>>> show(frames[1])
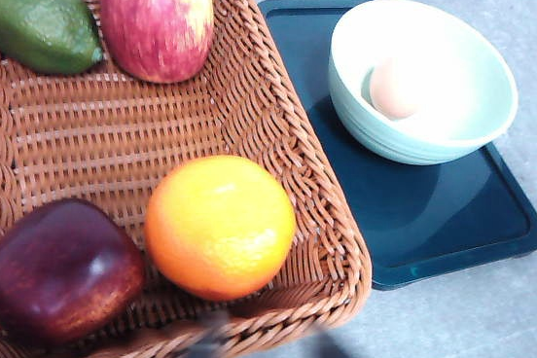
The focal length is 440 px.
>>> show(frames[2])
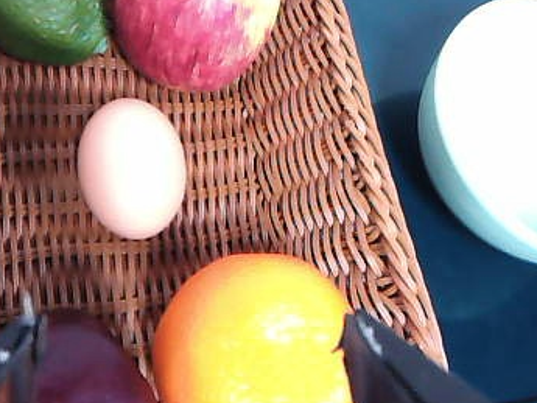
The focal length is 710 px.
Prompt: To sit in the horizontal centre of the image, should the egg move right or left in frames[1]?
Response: left

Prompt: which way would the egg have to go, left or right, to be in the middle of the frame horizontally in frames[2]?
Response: right

